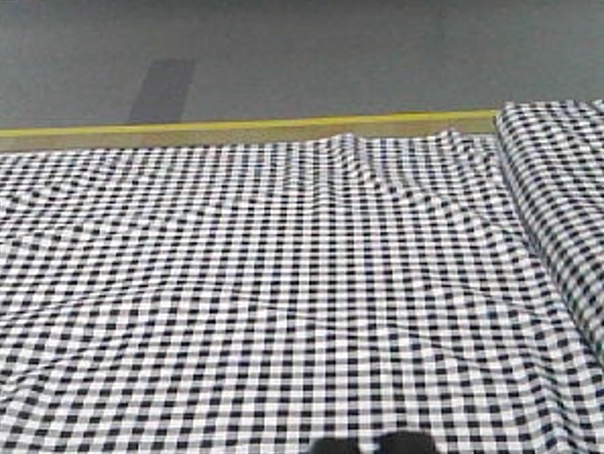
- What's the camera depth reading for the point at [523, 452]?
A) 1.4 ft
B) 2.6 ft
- B
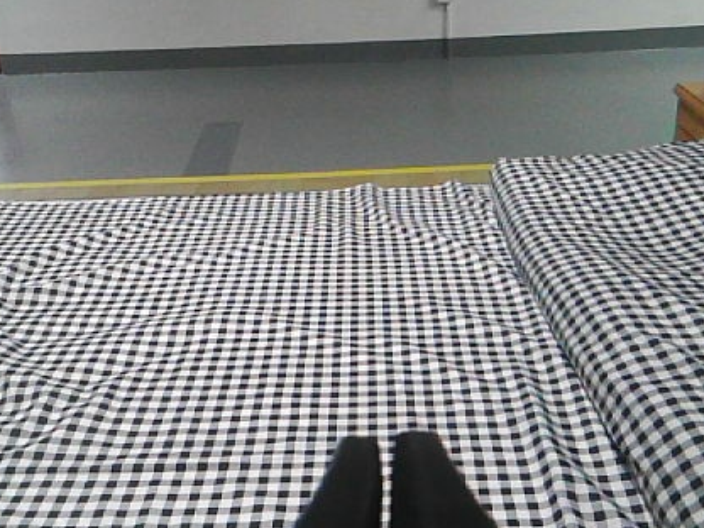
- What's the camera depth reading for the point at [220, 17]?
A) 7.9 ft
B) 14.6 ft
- B
